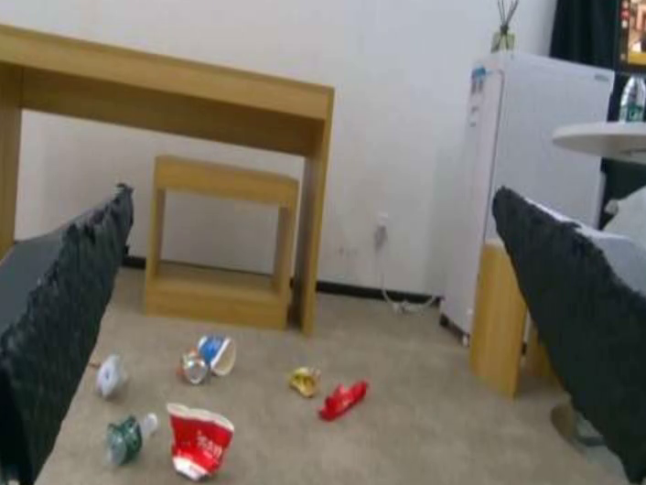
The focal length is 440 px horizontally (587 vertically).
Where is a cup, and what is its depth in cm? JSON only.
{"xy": [199, 440], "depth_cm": 94.6}
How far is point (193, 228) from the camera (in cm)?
227.9
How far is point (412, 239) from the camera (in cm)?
243.9
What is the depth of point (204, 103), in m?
1.927
